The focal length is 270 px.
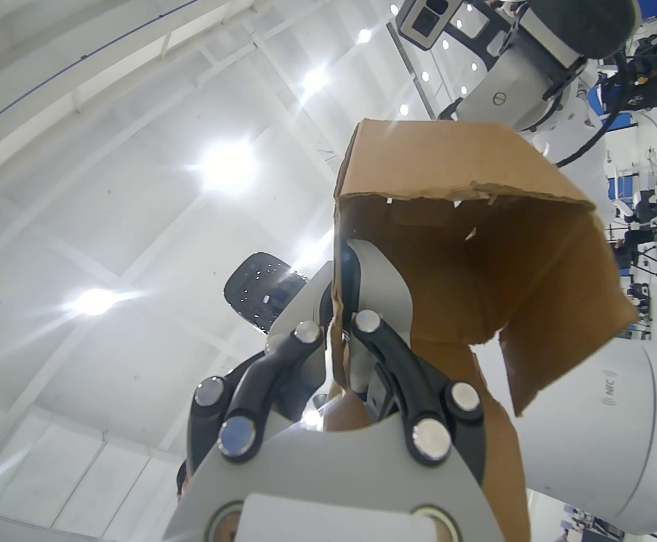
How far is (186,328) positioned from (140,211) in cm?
169.4

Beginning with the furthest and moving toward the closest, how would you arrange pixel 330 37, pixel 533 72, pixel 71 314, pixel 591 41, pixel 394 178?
pixel 330 37
pixel 71 314
pixel 533 72
pixel 591 41
pixel 394 178

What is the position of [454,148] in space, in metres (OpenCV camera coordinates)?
(0.055, -0.052, 0.108)

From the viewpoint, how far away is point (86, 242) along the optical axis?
3169 millimetres

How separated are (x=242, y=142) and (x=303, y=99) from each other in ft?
4.325

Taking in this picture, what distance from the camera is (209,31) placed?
3450mm

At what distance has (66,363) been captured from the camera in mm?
3271

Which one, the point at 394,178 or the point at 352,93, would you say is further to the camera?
the point at 352,93

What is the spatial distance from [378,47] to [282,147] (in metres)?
2.862

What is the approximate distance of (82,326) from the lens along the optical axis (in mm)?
3312

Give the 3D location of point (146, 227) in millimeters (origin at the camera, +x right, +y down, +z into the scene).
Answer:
(-2359, -572, 3416)

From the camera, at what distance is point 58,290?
10.329ft

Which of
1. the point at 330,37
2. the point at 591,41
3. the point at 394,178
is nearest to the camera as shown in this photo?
the point at 394,178

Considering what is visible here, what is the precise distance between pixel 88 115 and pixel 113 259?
5.678 feet

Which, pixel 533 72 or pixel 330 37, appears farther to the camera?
pixel 330 37

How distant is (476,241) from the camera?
17.0 cm

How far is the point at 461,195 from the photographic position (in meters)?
0.087

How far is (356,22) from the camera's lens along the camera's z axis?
14.528 feet

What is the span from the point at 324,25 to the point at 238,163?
9.706ft

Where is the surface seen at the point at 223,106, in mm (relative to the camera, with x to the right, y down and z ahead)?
(-1464, -2353, 3631)

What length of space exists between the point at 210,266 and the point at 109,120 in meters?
2.219

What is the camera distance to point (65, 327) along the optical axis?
3.216 meters

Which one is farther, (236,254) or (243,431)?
(236,254)
